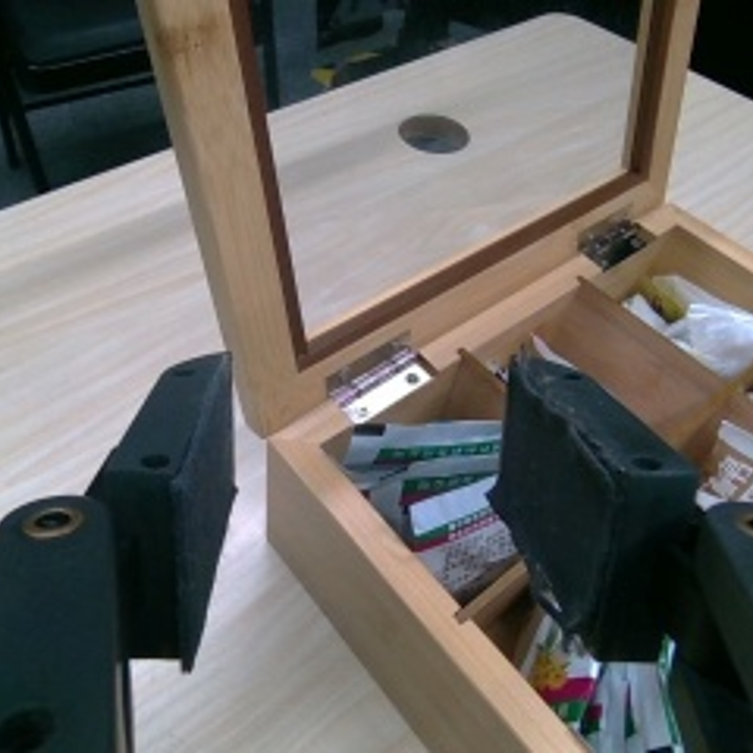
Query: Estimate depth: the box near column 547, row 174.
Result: roughly 26.8 centimetres
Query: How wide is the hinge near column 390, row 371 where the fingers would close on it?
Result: roughly 1.9 centimetres
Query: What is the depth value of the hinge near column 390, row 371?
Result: roughly 24.2 centimetres
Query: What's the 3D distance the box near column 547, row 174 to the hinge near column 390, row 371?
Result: roughly 10.5 centimetres
